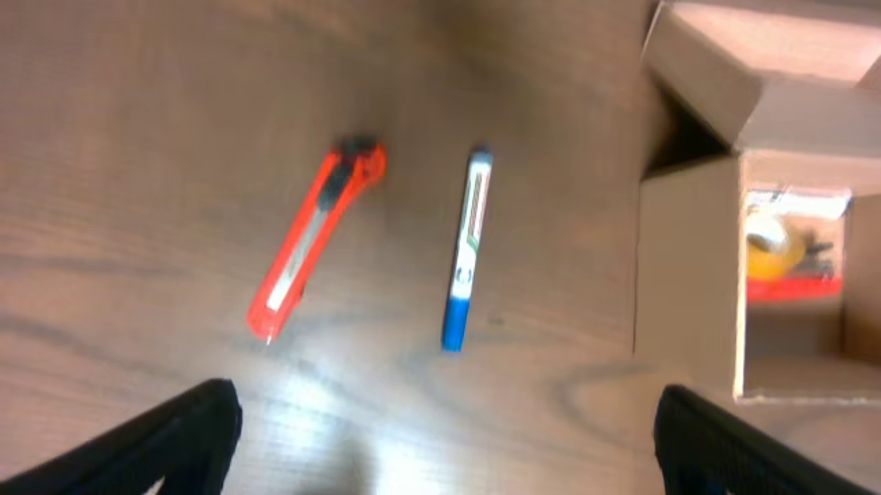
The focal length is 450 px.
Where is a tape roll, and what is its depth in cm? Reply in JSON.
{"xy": [775, 241], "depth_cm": 33.1}
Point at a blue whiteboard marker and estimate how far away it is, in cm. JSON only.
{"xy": [482, 158], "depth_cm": 31.5}
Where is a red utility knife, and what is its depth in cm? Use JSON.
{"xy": [353, 167], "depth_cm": 29.8}
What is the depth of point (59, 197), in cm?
28.2
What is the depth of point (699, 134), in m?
0.35
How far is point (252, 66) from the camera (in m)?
0.30
